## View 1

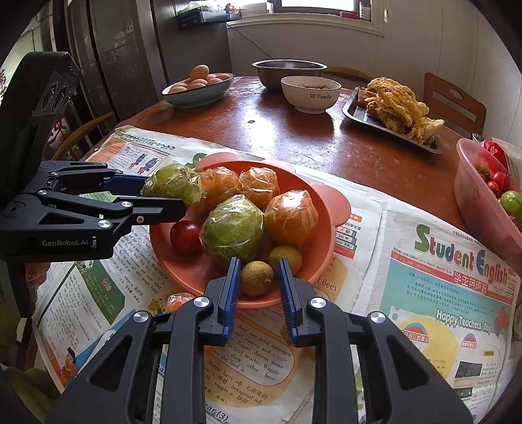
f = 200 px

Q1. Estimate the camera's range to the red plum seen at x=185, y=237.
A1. approximately 150 mm

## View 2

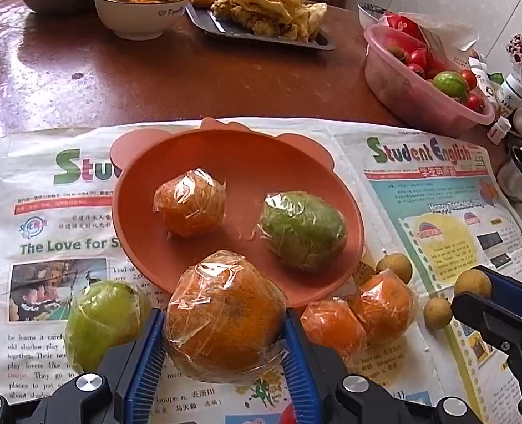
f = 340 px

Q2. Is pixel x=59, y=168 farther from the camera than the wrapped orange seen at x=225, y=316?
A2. yep

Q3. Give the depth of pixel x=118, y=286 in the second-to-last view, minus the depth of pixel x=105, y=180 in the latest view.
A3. -64 mm

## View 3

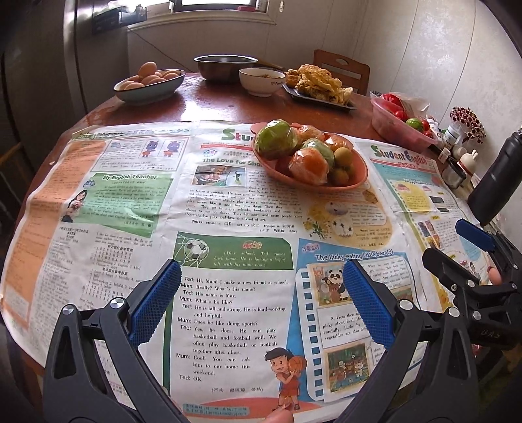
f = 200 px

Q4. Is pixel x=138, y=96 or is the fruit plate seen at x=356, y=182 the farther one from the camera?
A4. pixel x=138, y=96

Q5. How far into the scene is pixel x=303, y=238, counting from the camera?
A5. approximately 190 mm

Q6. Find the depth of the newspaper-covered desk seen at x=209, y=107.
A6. approximately 360 mm

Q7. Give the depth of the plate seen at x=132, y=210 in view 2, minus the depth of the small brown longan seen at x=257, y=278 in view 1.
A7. 62 mm

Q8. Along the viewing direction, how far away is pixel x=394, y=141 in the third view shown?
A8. approximately 374 mm

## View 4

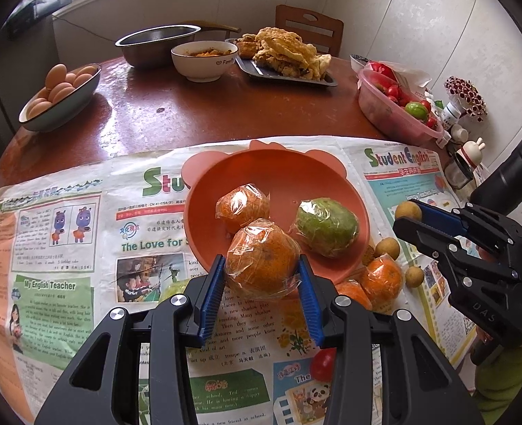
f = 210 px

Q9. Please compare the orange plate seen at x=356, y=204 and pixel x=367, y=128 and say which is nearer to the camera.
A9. the orange plate seen at x=356, y=204

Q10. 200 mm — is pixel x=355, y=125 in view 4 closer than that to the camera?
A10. nope

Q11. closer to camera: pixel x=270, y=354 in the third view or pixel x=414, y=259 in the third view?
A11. pixel x=270, y=354 in the third view

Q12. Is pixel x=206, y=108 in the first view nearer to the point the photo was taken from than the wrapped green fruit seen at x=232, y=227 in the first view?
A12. nope

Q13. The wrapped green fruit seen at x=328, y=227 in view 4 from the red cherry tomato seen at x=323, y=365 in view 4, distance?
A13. approximately 102 mm

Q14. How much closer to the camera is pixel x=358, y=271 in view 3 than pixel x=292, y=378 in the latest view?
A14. 35 mm

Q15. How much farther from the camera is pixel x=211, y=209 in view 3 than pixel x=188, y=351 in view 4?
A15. 76 mm

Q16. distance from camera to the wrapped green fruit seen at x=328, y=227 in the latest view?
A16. approximately 149 mm

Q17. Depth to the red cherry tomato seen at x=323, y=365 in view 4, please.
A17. approximately 114 mm

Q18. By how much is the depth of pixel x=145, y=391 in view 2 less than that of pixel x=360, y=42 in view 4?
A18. 666 mm

